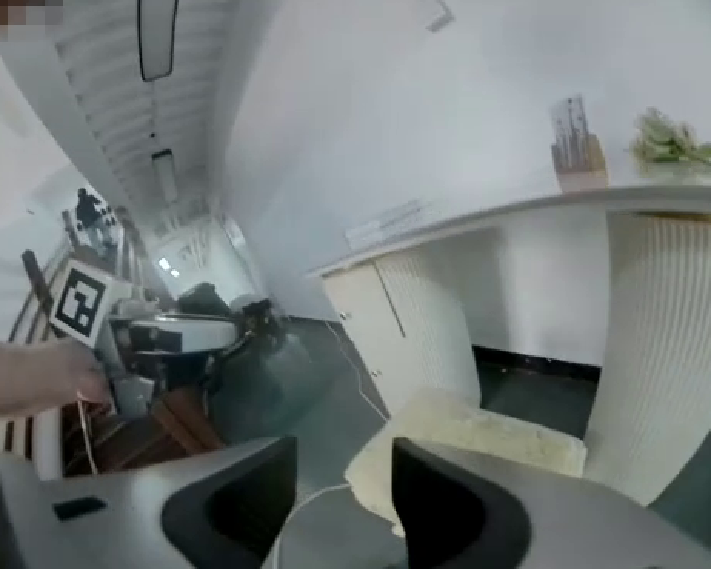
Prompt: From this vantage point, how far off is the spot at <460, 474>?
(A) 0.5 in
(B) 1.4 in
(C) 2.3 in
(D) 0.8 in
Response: (C)

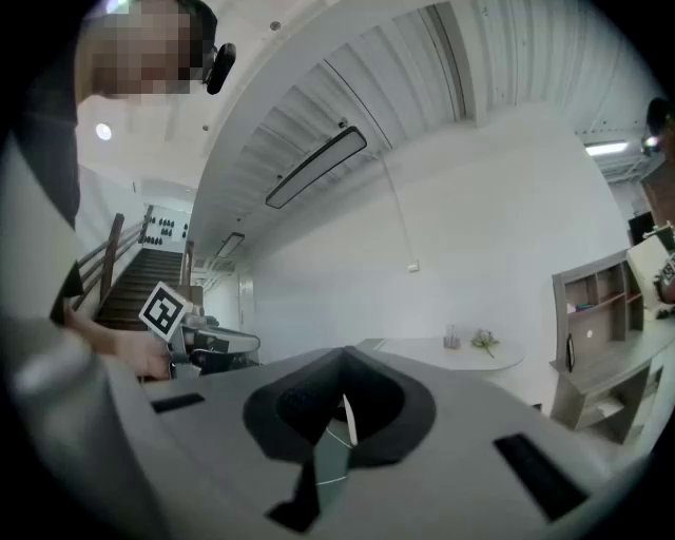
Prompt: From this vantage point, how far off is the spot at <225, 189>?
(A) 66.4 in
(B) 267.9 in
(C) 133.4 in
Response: (A)

